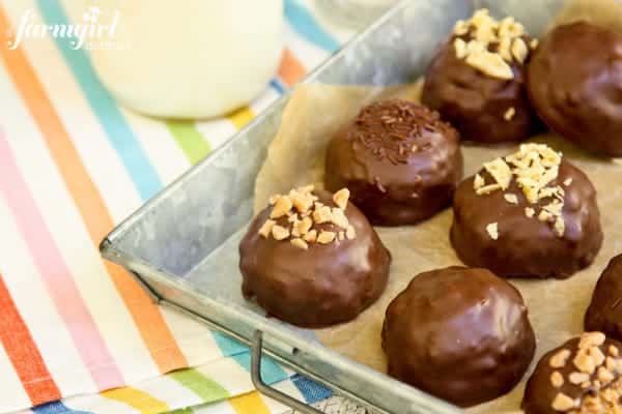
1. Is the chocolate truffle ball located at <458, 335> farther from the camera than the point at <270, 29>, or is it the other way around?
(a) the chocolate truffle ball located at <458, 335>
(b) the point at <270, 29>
(b)
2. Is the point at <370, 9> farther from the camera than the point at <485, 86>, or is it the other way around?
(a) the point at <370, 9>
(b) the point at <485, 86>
(a)
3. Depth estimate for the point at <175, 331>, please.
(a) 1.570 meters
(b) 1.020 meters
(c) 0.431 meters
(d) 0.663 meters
(c)
